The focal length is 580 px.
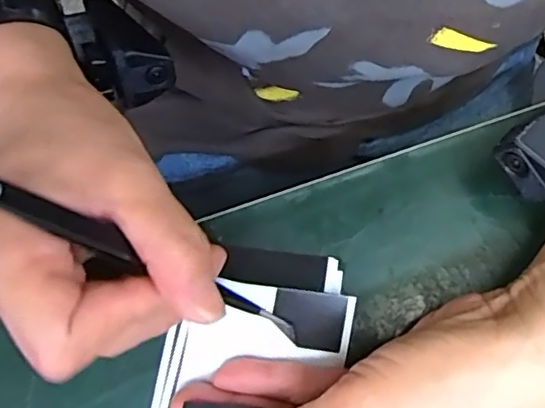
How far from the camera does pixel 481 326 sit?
186 mm

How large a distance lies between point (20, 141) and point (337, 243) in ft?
0.432

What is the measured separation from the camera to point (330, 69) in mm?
303

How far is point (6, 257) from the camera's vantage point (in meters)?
0.197

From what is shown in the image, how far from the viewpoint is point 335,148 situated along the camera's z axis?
426 mm

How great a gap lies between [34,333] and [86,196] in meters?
0.049

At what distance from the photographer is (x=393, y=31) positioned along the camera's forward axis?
0.264 metres

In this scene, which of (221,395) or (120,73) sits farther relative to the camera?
(120,73)

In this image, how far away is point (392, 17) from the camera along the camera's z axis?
256 millimetres

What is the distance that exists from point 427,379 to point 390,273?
8.5cm

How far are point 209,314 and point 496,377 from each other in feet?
0.316

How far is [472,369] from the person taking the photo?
0.174 m

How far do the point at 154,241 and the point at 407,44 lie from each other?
0.153 m

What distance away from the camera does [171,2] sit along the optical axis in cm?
26.6

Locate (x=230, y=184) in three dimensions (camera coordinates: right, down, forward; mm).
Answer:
(-27, -16, 431)

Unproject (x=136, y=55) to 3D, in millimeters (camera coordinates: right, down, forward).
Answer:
(-64, -74, 293)

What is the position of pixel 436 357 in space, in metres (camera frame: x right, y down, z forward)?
(0.052, 0.048, 0.181)

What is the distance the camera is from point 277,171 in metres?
0.431

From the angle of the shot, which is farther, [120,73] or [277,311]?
[120,73]

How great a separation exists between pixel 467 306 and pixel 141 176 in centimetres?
12.8
